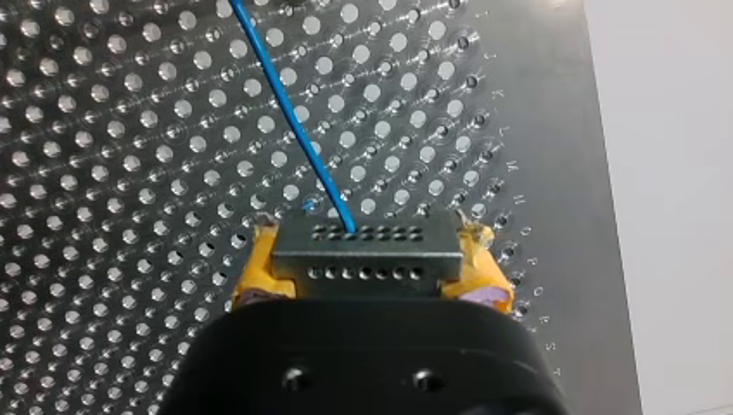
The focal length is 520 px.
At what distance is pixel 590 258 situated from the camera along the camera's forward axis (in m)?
0.302

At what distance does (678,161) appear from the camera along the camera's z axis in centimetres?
28.8

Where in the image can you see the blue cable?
[294, 118]

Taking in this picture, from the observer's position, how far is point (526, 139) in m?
0.280

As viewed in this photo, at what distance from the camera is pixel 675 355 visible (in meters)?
0.329

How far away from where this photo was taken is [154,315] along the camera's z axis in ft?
1.069

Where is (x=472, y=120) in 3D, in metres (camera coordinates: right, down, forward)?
(0.058, -0.050, 0.277)

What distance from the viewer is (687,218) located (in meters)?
0.299

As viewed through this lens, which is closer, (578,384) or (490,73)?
(490,73)

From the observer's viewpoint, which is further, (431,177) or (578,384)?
(578,384)

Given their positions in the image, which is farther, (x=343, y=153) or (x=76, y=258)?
(x=76, y=258)

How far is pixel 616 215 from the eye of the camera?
294 millimetres

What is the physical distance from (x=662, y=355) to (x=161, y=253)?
318mm

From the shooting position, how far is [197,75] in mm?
274

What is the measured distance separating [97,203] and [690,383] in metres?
0.385

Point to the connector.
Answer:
(365, 249)

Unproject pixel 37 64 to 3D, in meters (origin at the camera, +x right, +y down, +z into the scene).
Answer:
(-0.174, -0.079, 0.275)

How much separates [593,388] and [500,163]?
16.4cm

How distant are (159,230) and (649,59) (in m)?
0.285
